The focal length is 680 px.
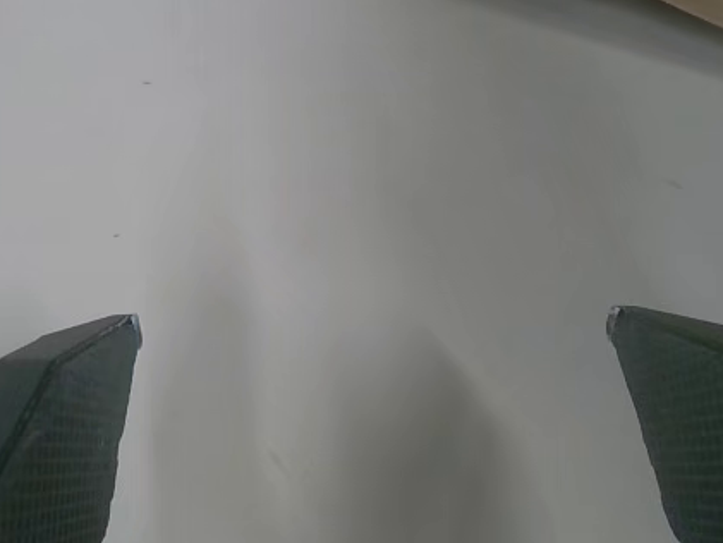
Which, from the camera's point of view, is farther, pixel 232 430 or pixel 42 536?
pixel 232 430

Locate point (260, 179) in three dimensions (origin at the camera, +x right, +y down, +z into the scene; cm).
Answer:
(-2.3, -2.0, 15.2)

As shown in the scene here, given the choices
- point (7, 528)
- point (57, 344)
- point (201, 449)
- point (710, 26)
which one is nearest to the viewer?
point (7, 528)

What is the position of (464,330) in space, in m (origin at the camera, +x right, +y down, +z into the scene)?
(0.020, 0.012, 0.137)

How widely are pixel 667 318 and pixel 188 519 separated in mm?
80

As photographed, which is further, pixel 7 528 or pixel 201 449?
pixel 201 449

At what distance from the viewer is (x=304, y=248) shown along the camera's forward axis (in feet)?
0.473

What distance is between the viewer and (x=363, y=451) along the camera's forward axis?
0.402ft

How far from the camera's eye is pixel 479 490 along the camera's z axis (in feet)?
0.393

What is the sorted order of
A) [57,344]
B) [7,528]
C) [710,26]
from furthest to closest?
[710,26] → [57,344] → [7,528]

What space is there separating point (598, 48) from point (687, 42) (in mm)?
25

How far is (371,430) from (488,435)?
0.070ft

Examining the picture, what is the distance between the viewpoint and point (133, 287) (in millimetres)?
133

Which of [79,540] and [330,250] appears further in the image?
[330,250]

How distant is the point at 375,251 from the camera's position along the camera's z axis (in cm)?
14.6

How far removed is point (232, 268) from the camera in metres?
0.139

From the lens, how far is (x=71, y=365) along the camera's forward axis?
0.073m

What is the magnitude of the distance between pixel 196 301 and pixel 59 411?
0.217 ft

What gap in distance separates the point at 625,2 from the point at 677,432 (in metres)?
0.156

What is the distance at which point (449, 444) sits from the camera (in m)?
0.124

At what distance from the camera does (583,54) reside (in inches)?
7.29

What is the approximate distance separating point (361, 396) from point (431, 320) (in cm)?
2.2

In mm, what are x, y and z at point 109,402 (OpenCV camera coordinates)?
(-33, 17, 86)
